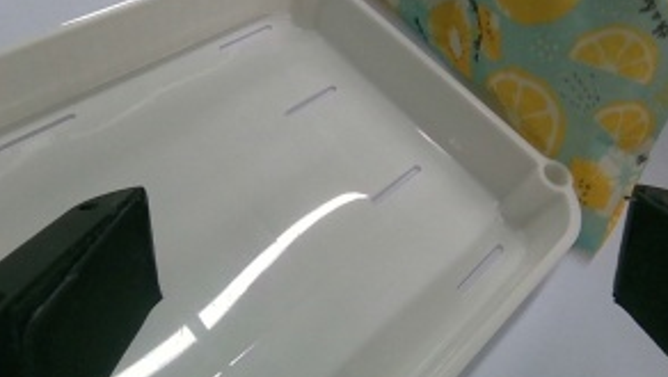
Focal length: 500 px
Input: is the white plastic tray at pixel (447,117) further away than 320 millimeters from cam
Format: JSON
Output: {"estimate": false}
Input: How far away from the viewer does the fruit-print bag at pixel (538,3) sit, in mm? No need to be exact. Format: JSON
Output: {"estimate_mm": 206}
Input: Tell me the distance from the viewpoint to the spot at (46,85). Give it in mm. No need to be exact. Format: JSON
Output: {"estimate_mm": 221}
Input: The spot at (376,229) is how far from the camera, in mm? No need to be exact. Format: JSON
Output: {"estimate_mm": 233}
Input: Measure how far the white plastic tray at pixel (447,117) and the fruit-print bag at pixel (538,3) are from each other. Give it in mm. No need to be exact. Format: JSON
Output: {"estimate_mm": 67}
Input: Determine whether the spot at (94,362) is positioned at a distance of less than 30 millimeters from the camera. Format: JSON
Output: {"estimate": false}
